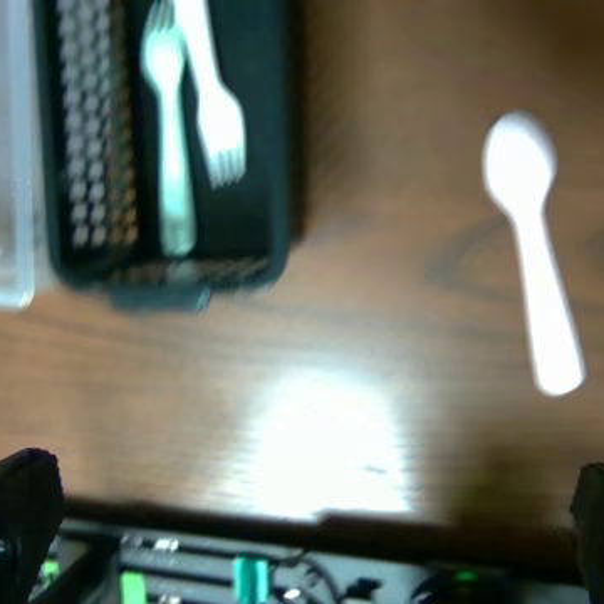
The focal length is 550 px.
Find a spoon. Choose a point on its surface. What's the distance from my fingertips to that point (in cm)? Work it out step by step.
Where the fingertips would meet: at (310, 499), depth ≈ 9.5 cm
Spoon: at (520, 151), depth ≈ 30.4 cm
Ahead = object depth − fingertip depth = 30.4 − 9.5 = 20.9 cm
Right of the fingertips ≈ 11.7 cm
Down from the fingertips ≈ -11.7 cm
Total distance = √(ahead² + right² + down²) = √(20.9² + 11.7² + (-11.7)²) = 26.7 cm
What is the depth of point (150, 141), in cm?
34.0
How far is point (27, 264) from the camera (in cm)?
28.5
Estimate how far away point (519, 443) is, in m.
0.321
